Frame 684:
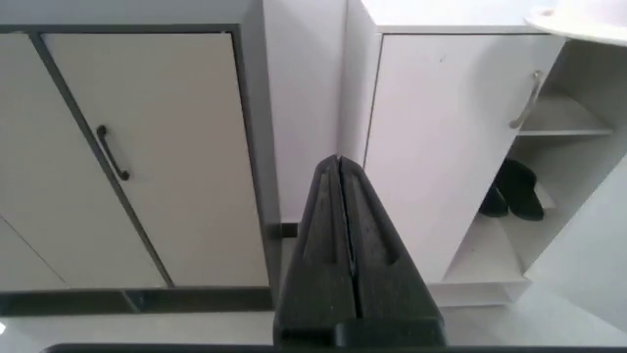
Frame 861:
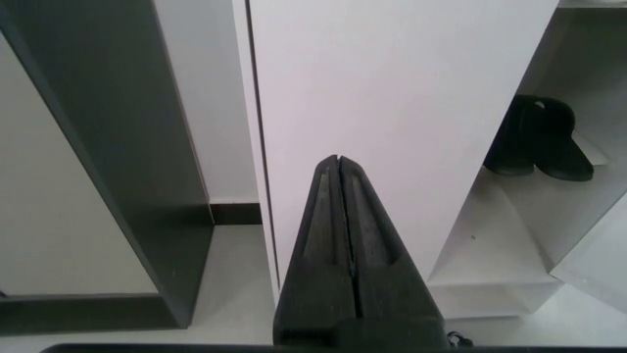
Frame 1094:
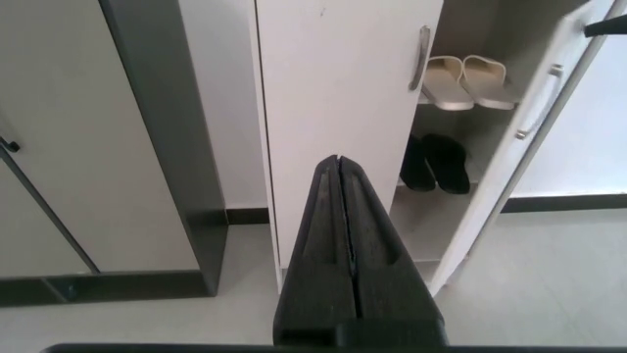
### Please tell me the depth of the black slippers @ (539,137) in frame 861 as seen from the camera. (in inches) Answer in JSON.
{"estimate_in": 18.3}

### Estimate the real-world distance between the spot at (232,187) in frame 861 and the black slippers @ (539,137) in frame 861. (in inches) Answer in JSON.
{"estimate_in": 23.3}

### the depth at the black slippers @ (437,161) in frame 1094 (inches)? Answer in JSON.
{"estimate_in": 29.8}

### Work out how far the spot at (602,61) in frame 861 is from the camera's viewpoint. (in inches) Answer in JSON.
{"estimate_in": 18.1}

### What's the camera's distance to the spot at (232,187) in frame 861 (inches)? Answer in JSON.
{"estimate_in": 29.6}

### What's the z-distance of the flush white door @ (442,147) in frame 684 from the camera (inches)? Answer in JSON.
{"estimate_in": 20.1}

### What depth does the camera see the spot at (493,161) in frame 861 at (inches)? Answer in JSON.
{"estimate_in": 16.7}

